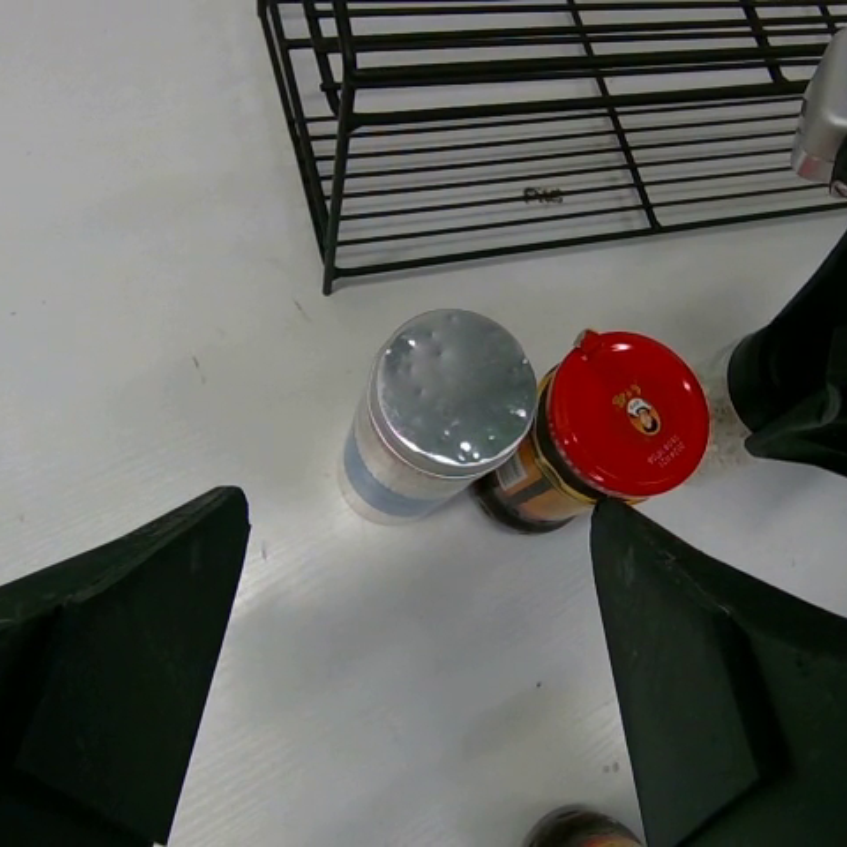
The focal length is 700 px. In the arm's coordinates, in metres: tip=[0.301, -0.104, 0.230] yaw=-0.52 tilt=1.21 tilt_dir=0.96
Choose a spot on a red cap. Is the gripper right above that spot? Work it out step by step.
Red cap: at (629, 413)
Where the gripper would land: (341, 591)
Gap right in the image ≈ 0.095 m
Gap up in the image ≈ 0.057 m
Image right, in the arm's axes = (cos(yaw), sin(yaw)) = (cos(-0.52), sin(-0.52)) = (0.868, -0.497)
Image up, in the arm's axes = (-sin(yaw), cos(yaw)) = (0.497, 0.868)
Move = gap right × image right + gap up × image up = 0.095 × (0.868, -0.497) + 0.057 × (0.497, 0.868) = (0.111, 0.002) m
Target = tip + move = (0.301, -0.104) + (0.111, 0.002) = (0.412, -0.102) m
Length of the move = √(0.111² + 0.002²) = 0.111 m
Lined up (within 0.02 m)? 0.111 ≥ 0.02, so no
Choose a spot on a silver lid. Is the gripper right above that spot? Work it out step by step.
Silver lid: at (452, 397)
Where the gripper would land: (341, 591)
Gap right in the image ≈ 0.024 m
Gap up in the image ≈ 0.051 m
Image right, in the arm's axes = (cos(yaw), sin(yaw)) = (cos(-0.52), sin(-0.52)) = (0.868, -0.497)
Image up, in the arm's axes = (-sin(yaw), cos(yaw)) = (0.497, 0.868)
Move = gap right × image right + gap up × image up = 0.024 × (0.868, -0.497) + 0.051 × (0.497, 0.868) = (0.046, 0.032) m
Target = tip + move = (0.301, -0.104) + (0.046, 0.032) = (0.347, -0.072) m
Length of the move = √(0.046² + 0.032²) = 0.056 m
Lined up (within 0.02 m)? 0.056 ≥ 0.02, so no
